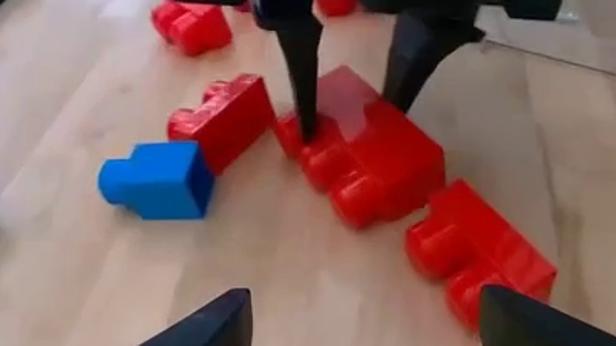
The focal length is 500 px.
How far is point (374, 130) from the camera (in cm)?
26.7
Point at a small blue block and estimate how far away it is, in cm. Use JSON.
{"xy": [158, 182], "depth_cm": 26.2}
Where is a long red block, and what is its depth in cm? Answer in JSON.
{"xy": [465, 247], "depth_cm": 22.0}
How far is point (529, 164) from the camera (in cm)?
27.8
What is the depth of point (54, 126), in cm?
35.8
